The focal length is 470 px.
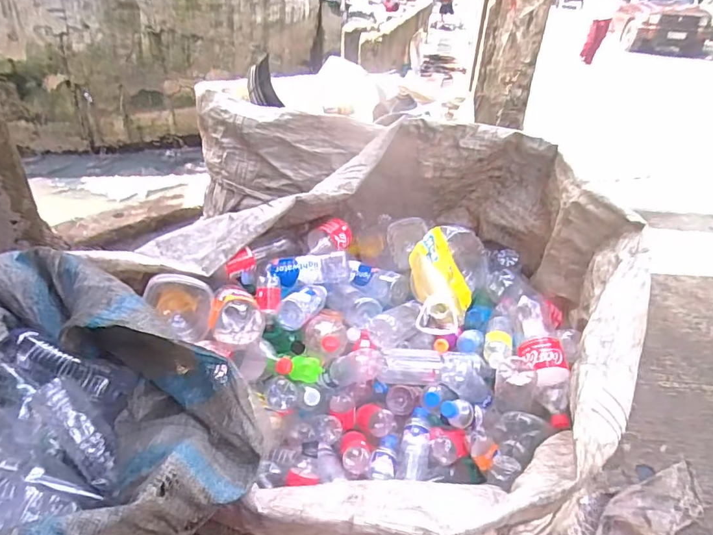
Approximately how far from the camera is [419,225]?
1.239m

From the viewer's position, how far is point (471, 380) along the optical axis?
943 mm

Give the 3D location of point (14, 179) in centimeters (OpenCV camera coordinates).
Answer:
(-102.4, -26.4, 139.9)

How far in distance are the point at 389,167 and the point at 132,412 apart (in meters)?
0.996

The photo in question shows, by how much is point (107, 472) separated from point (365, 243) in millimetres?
995

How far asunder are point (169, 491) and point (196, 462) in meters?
0.041

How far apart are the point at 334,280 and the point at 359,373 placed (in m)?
0.295

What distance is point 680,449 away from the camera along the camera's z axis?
4.680ft

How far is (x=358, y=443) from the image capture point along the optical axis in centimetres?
89.5

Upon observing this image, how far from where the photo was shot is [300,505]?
1.815ft

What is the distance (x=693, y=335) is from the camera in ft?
6.209

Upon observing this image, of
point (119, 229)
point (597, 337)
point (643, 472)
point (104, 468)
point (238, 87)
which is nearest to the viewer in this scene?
point (104, 468)

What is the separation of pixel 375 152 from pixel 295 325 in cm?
52.7

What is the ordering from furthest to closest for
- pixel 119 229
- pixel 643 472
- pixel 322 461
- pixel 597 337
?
pixel 119 229
pixel 643 472
pixel 322 461
pixel 597 337

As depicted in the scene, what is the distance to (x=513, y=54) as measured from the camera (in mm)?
2248

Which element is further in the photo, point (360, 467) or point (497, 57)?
point (497, 57)

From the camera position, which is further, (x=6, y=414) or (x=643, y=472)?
(x=643, y=472)

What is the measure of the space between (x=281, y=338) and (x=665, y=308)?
5.825 ft

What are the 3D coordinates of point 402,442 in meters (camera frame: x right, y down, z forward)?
(0.089, 0.343, 0.935)

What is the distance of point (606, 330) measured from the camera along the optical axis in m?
0.817

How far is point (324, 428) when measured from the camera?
926 millimetres

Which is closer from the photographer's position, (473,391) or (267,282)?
(473,391)

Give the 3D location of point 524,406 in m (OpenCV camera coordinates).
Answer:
(0.345, 0.287, 0.987)
